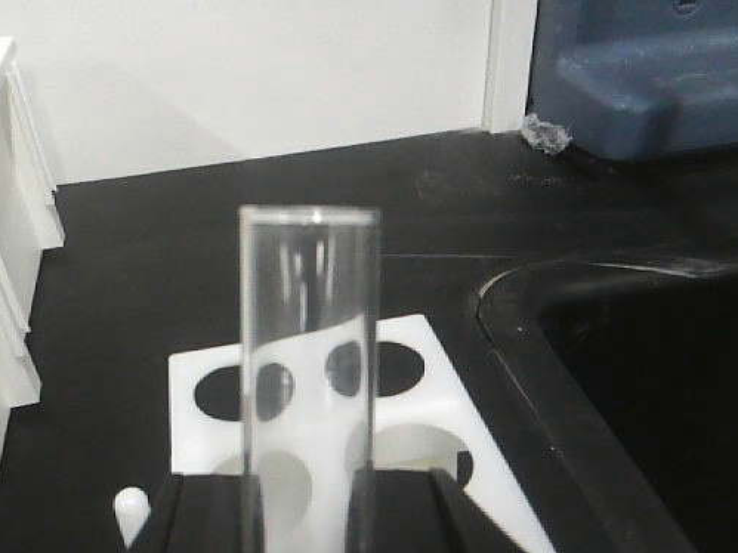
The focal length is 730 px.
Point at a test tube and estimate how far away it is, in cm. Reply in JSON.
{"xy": [309, 258], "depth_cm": 9.2}
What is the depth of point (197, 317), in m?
0.367
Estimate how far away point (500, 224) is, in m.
0.420
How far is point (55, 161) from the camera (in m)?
0.495
